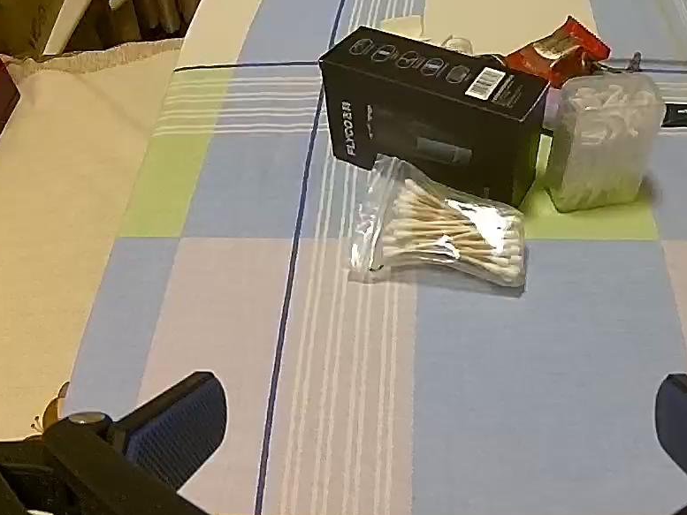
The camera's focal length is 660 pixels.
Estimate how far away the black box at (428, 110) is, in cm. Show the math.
Actual size ≈ 7.3 cm
Endpoints: (414, 167), (445, 46)
Apparent size = √((445 - 414)² + (167 - 46)²) = 125 px
Distance from the camera = focal length · actual size / apparent size = 660 · 7.3 / 125 = 38.5 cm
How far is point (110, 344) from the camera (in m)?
0.33
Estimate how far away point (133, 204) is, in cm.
39.6
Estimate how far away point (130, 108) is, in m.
0.85
